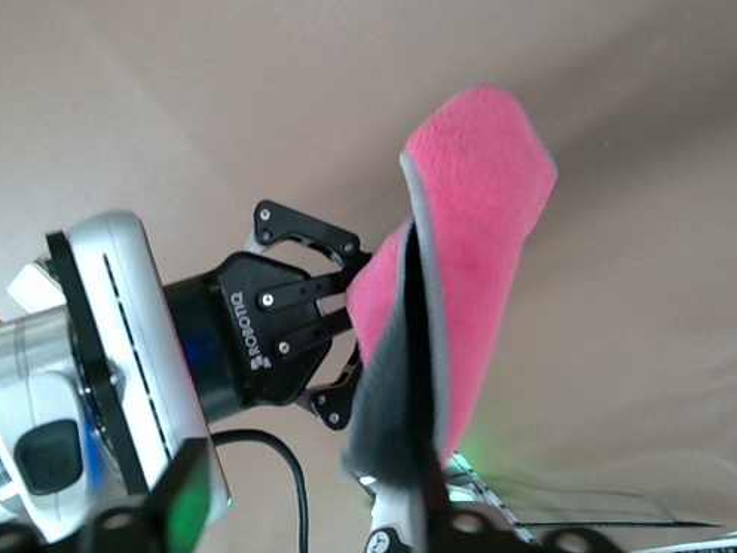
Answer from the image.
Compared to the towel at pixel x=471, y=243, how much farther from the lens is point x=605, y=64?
11.5 inches
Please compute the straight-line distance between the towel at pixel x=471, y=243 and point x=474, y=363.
1.5 inches
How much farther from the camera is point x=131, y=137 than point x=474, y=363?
19.3 inches
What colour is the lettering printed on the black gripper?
The lettering on the gripper is white.
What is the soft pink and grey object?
It is a cloth or towel.
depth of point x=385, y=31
20.2 inches
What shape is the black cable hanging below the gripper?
A curved arch
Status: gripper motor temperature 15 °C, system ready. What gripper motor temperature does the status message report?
15 °C
